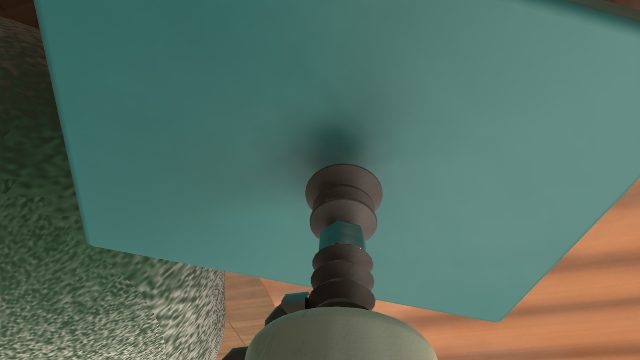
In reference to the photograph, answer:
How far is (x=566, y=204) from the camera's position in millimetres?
140

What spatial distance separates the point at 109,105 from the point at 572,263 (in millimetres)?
232

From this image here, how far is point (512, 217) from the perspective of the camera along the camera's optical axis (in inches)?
5.73

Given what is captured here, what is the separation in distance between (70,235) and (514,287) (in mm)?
393

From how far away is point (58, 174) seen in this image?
376 mm

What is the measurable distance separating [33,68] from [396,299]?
45.0 centimetres

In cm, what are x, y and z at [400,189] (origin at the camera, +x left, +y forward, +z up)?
(-2.9, 14.0, -0.3)

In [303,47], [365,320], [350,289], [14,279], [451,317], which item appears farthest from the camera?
[14,279]

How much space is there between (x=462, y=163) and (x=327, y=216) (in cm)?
5.4

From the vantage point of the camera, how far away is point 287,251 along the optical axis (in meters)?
0.17

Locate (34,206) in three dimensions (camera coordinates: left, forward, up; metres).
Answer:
(0.270, 0.365, -0.025)

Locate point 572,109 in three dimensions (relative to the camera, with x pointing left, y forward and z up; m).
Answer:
(-0.077, 0.117, 0.021)

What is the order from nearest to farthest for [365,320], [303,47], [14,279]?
[365,320] → [303,47] → [14,279]

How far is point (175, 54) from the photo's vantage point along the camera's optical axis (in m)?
0.11

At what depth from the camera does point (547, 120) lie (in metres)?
0.12

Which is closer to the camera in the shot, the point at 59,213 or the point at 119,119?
the point at 119,119

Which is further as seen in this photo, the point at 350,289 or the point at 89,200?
the point at 89,200

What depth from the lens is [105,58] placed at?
115 mm

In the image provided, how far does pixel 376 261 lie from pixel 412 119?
0.228ft

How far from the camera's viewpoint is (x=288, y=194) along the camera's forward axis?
0.14 m

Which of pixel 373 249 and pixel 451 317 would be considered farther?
pixel 451 317

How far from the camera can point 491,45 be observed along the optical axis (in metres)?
0.11

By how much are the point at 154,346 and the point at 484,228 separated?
51.2 centimetres
